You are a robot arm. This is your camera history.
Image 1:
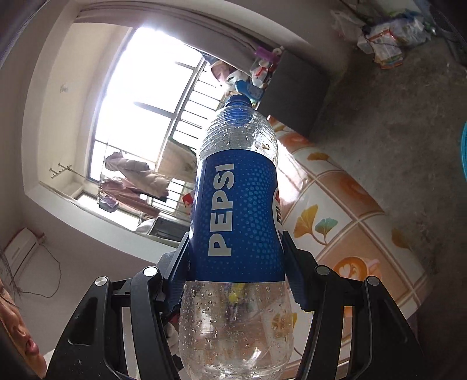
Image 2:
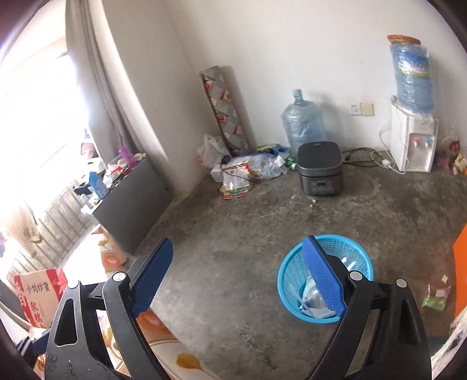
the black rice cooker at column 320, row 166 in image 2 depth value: 75 centimeters.
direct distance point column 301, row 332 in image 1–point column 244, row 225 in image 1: 17 centimeters.
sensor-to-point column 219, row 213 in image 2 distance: 106 centimeters.
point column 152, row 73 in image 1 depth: 194 centimeters.
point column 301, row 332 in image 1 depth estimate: 15 centimeters.
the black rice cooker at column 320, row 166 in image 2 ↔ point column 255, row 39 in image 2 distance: 97 centimeters.
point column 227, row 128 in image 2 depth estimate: 134 centimeters.
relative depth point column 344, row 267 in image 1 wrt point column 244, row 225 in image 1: 6 centimeters.
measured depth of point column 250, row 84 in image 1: 96 centimeters.
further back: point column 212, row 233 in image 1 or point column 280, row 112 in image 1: Point column 280, row 112 in image 1.
